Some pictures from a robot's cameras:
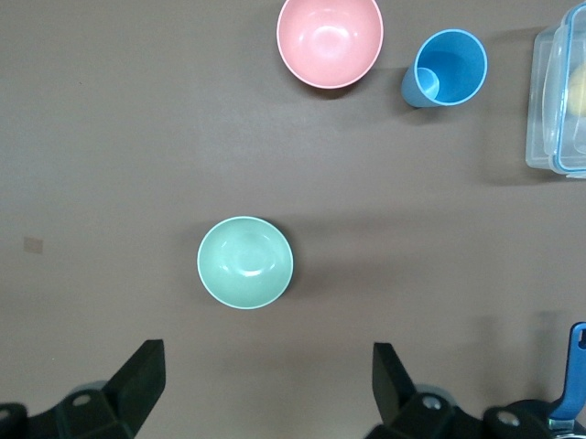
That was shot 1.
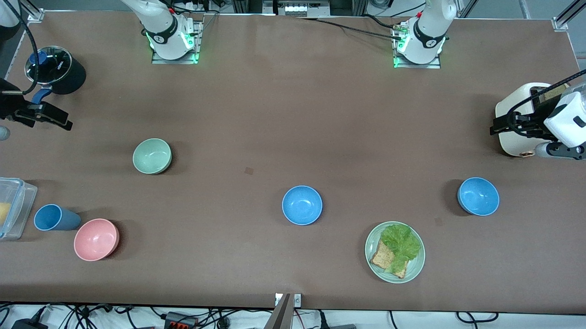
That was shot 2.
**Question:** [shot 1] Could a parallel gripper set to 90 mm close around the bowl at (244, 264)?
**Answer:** no

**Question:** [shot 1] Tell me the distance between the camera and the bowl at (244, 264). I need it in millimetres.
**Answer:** approximately 546 mm

